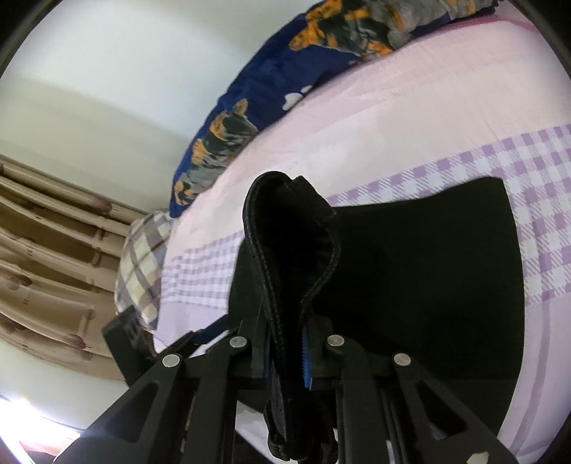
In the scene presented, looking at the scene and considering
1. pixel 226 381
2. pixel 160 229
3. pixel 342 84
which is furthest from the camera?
pixel 160 229

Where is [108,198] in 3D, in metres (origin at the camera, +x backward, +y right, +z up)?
(-0.926, -0.978, 0.244)

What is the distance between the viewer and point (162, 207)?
1.061 m

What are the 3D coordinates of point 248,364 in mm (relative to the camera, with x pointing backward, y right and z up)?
(-71, -13, -45)

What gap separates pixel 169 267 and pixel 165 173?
1.345ft

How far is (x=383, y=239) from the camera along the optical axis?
168 millimetres

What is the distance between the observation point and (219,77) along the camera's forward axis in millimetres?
412

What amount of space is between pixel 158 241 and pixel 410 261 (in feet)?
2.802

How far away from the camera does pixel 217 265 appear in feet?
1.318

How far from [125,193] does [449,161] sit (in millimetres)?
1239

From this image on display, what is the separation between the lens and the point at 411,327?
0.131 meters

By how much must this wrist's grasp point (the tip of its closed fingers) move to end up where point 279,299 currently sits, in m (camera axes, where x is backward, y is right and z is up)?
(0.037, -0.003, 0.012)

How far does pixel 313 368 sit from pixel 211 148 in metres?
0.503

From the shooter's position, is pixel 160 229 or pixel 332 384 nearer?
pixel 332 384

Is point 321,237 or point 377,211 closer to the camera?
point 321,237

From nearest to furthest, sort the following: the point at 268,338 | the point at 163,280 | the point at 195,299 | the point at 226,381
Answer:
the point at 226,381
the point at 268,338
the point at 195,299
the point at 163,280

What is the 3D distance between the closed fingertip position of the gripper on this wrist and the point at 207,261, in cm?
35.1

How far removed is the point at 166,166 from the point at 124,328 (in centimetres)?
77.1

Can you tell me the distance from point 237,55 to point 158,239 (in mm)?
699

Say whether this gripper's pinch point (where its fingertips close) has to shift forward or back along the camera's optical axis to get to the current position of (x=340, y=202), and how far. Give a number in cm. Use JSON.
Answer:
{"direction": "forward", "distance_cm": 10.3}

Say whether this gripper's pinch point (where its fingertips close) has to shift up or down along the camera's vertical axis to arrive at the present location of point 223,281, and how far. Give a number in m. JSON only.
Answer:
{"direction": "down", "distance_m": 0.032}

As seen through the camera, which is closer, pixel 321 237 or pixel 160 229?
pixel 321 237

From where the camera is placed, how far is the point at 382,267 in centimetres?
16.0

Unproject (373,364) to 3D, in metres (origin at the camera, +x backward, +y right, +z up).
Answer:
(-0.067, 0.033, -0.045)

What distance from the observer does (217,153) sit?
0.470 m

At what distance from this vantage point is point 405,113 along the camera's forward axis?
7.56 inches

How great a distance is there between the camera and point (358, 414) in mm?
43
